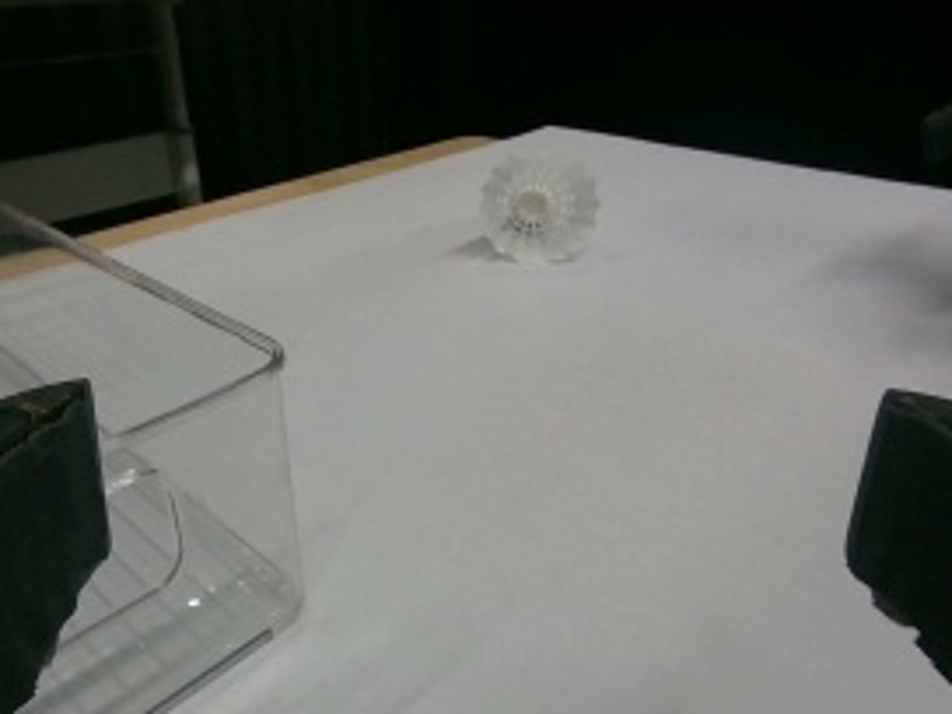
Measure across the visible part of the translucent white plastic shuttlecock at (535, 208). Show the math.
Actual size ≈ 6.5 cm
Edge pixels: (481, 208), (596, 208)
Apparent size = 596 - 481 = 115 px
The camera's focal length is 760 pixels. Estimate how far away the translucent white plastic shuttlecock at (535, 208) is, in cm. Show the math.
Distance = focal length * actual size / apparent size = 760 * 6.5 / 115 = 43.0 cm
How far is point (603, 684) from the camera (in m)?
0.186
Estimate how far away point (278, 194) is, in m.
0.552
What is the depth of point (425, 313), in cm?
37.0
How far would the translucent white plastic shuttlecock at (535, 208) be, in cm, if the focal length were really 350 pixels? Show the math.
Distance = focal length * actual size / apparent size = 350 * 6.5 / 115 = 19.8 cm
